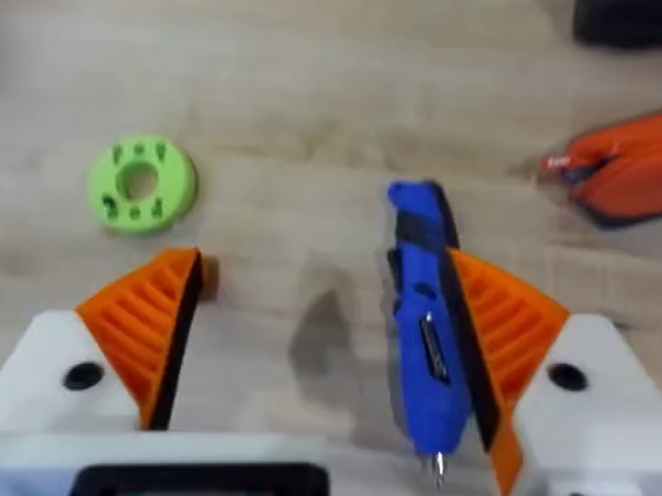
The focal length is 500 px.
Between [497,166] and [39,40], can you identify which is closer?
[497,166]

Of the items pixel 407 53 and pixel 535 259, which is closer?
pixel 535 259

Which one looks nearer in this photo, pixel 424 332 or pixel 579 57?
pixel 424 332

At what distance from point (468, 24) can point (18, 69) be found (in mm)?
424

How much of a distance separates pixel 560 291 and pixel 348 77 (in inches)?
9.94

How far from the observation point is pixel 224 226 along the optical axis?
0.427 meters

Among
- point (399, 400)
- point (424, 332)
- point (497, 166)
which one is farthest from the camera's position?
point (497, 166)

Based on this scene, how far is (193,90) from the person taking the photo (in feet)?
1.496

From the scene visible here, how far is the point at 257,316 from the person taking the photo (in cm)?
41.0

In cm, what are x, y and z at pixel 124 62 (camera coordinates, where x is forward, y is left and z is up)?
(46.7, 19.4, 17.5)

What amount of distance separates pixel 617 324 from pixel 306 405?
9.66 inches

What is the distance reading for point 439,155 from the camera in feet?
1.399

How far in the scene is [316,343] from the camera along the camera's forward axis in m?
0.403

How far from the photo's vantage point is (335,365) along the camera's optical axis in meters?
0.399

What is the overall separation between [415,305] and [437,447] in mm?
97

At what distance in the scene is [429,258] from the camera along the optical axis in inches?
14.64

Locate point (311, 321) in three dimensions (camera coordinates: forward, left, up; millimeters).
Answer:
(406, 16, -59)

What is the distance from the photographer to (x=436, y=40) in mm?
450

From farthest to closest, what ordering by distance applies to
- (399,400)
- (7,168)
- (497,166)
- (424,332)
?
(7,168) → (497,166) → (399,400) → (424,332)

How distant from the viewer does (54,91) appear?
46.6cm

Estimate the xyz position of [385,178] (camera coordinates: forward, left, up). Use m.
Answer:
(0.426, -0.046, 0.059)

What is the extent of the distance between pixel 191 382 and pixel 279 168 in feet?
0.629

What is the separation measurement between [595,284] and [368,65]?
0.860ft
